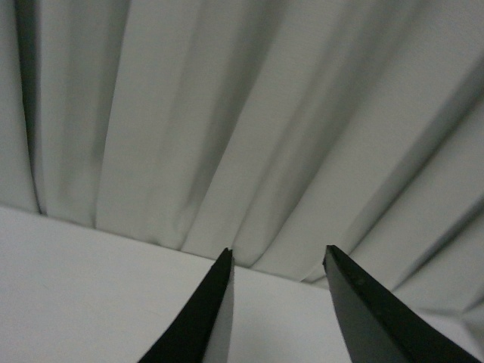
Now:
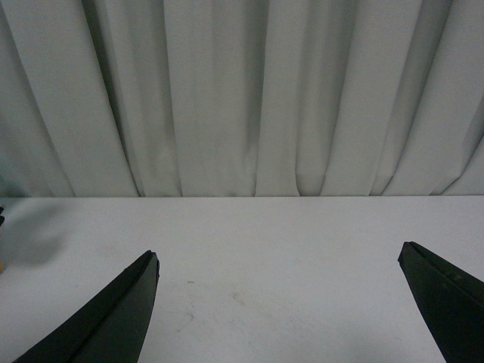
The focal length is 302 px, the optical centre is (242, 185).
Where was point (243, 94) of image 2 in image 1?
[199, 150]
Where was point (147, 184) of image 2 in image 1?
[52, 203]
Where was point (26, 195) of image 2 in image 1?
out of view
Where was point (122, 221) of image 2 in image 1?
[0, 247]
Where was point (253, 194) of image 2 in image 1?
[179, 248]
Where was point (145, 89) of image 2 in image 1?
[76, 104]
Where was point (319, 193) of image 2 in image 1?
[249, 267]
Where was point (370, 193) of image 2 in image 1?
[302, 280]
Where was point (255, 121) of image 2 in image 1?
[205, 181]
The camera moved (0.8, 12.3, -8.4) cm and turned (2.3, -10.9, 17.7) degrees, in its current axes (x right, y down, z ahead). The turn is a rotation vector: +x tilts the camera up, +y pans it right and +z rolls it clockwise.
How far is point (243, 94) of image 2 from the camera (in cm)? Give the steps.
Same point in image 1: (199, 150)
Lens distortion: small
Corrected for the turn = (199, 150) rotated by (-2.3, 10.9, -17.7) degrees = (249, 168)
Shift in y = 168 - 94 = 74 px
Pixels from centre = 168 - 185 = -17 px
Depth = (focal length * move down - pixels from centre * move ahead) / shift = (302 * 12.3 - (-17) * (-8.4)) / 74 = (3714.6 - 142.8) / 74 = 3571.8 / 74 = 48.3 cm
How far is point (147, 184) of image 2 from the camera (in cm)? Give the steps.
Same point in image 1: (52, 203)
Lens distortion: small
Corrected for the turn = (52, 203) rotated by (-2.3, 10.9, -17.7) degrees = (137, 257)
Shift in y = 257 - 184 = 73 px
Pixels from centre = 257 - 185 = 72 px
Depth = (focal length * move down - pixels from centre * move ahead) / shift = (302 * 12.3 - 72 * (-8.4)) / 73 = (3714.6 - (-604.8)) / 73 = 4319.4 / 73 = 59.2 cm
